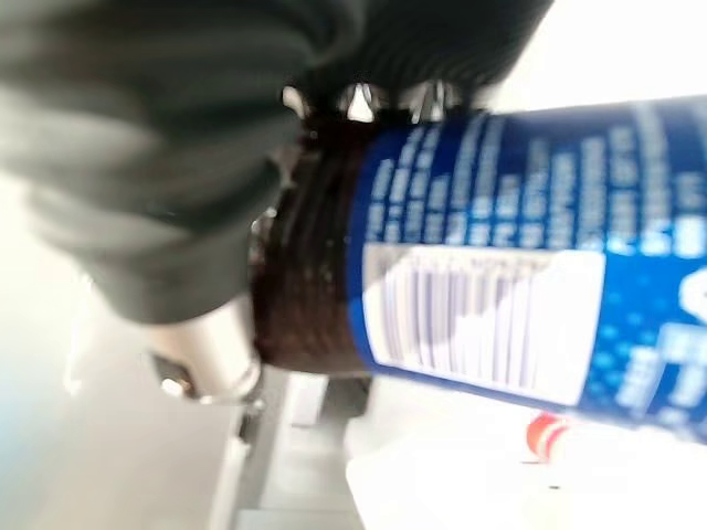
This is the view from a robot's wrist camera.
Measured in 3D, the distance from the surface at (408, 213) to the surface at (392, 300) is 2 centimetres.
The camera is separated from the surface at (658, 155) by 6 centimetres.
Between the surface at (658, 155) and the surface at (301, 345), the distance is 7 centimetres.
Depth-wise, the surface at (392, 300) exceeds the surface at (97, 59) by 3 centimetres.
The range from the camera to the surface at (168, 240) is 5 centimetres.
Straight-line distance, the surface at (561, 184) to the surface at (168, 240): 6 centimetres.
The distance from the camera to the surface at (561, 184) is 6 centimetres.
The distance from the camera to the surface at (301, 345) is 8 centimetres.
